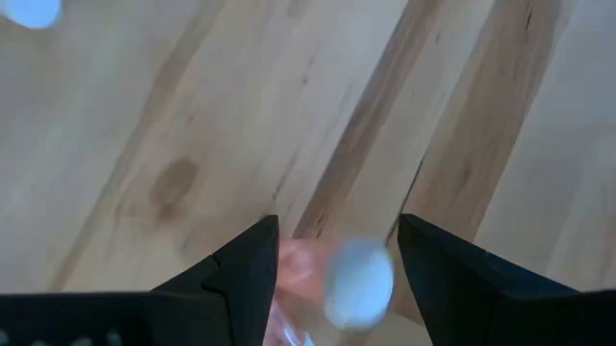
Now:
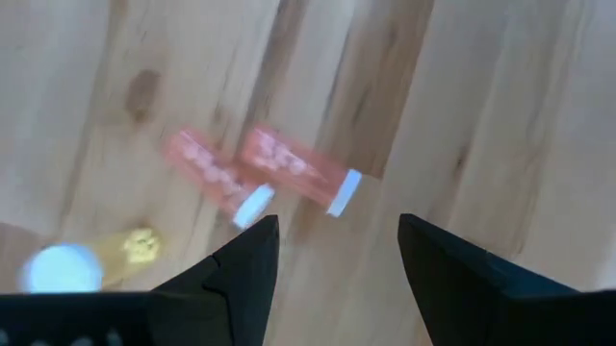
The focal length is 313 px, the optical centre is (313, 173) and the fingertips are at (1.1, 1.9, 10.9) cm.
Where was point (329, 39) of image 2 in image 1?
[401, 165]
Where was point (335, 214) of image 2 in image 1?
out of view
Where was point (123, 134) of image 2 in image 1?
[142, 228]
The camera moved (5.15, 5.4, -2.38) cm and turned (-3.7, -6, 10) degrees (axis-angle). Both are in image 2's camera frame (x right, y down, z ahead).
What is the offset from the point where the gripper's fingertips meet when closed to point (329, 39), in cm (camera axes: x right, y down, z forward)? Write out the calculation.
Match in image 1: (401, 165)
Lens distortion: small
Corrected for the turn = (401, 165) rotated by (3.7, 6, -10) degrees = (433, 125)
Parallax in x = 433 - 329 = 104 px
Pixels from centre = 433 - 313 = 120 px
Depth = (focal length · move right - pixels from centre · move ahead) / parallax = (313 · 5.15 - 120 · (-2.38)) / 104 = (1611.95 - (-285.6)) / 104 = 1897.55 / 104 = 18.2 cm
Right of the camera = (x - centre x) · depth / focal length = (329 - 313) · 18.2 / 313 = 0.9 cm
Down from the camera = (y - centre y) · depth / focal length = (39 - 173) · 18.2 / 313 = -7.8 cm
From the fingertips = (right, down, depth) - fingertips = (0.9, -7.8, 18.2) - (1.1, 1.9, 10.9) = (-0.2, -9.7, 7.3) cm
Between the fingers? no
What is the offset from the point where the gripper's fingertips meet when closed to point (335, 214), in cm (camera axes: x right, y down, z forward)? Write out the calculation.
Match in image 1: out of view, so can't triangulate
Depth by eye ≈ 17.2 cm
Right of the camera = (x - centre x) · depth / focal length = (335 - 313) · 17.2 / 313 = 1.2 cm
Down from the camera = (y - centre y) · depth / focal length = (214 - 173) · 17.2 / 313 = 2.3 cm
From the fingertips = (right, down, depth) - fingertips = (1.2, 2.3, 17.2) - (1.1, 1.9, 10.9) = (0.1, 0.4, 6.3) cm
Between the fingers? no
